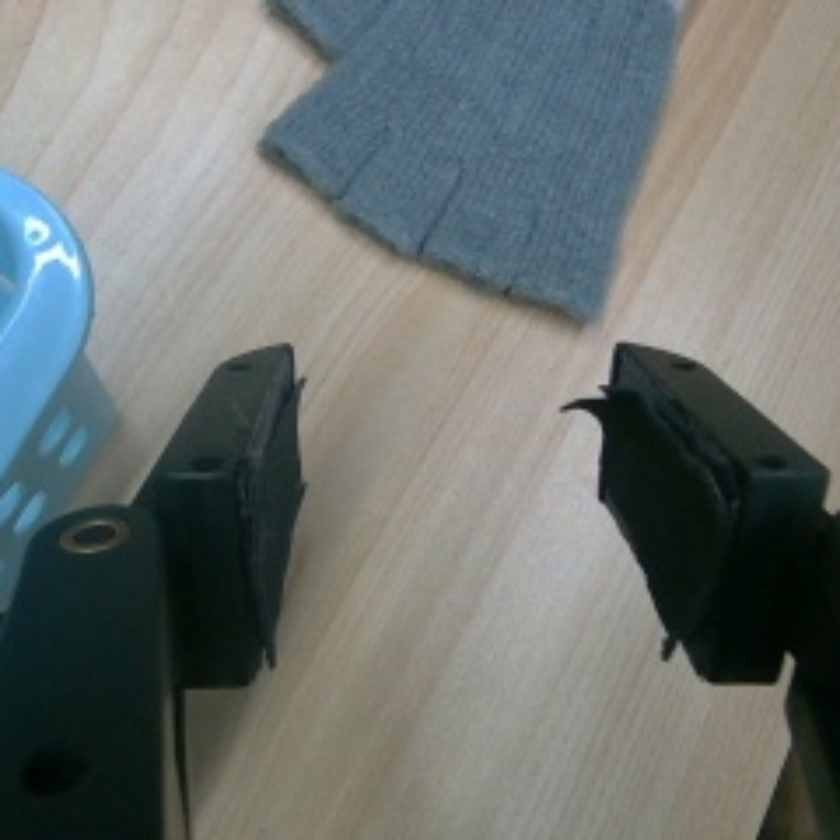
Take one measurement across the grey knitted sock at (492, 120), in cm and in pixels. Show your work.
Real size ≈ 8.7 cm
Edge pixels: (331, 72), (639, 165)
Size in the image = √((639 - 331)² + (165 - 72)²) = 322 px
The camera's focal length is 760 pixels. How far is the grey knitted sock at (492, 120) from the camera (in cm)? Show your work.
Depth = focal length · real size / size in the image = 760 · 8.7 / 322 = 20.5 cm
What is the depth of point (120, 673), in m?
0.06
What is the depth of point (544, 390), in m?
0.19
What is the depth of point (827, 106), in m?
0.23
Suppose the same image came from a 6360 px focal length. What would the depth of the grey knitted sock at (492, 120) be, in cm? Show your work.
Depth = focal length · real size / size in the image = 6360 · 8.7 / 322 = 171.8 cm
